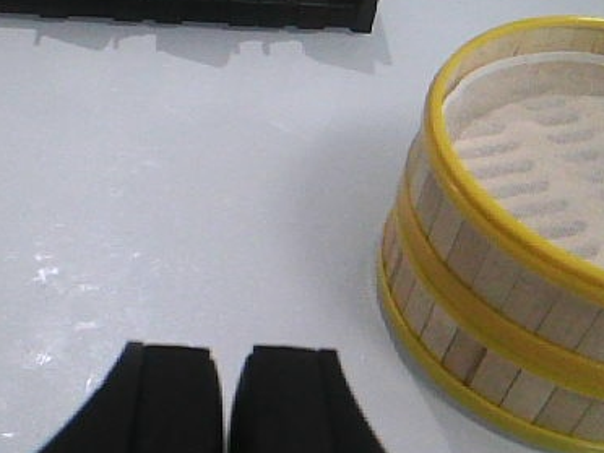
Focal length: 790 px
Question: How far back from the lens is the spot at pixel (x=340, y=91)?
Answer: I'd estimate 62.0 cm.

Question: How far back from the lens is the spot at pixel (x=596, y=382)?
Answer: I'd estimate 38.6 cm.

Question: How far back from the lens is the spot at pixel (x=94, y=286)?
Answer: I'd estimate 46.5 cm.

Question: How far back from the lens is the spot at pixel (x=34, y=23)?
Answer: I'd estimate 63.2 cm.

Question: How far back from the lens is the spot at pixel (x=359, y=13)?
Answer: I'd estimate 66.1 cm.

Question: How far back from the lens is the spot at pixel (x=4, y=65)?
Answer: I'd estimate 59.2 cm.

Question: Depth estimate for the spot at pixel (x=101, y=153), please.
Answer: It's roughly 54.2 cm from the lens.

